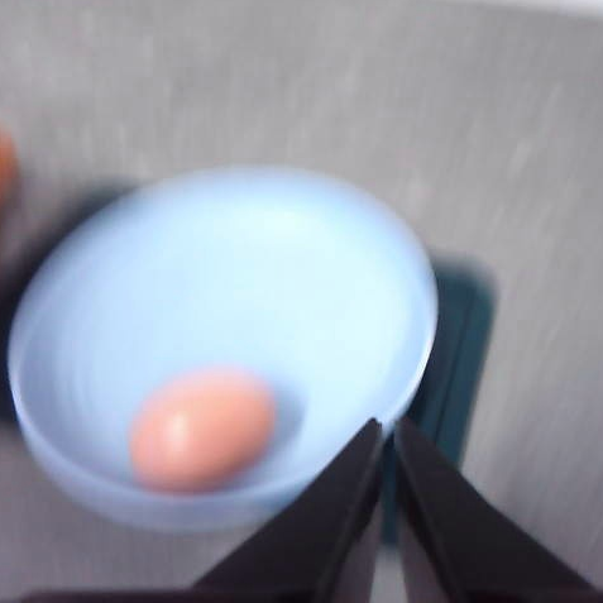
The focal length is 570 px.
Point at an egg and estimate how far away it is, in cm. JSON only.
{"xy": [202, 429], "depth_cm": 23.0}
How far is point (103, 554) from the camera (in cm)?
24.2
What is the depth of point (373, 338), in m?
0.307
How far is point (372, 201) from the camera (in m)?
0.400
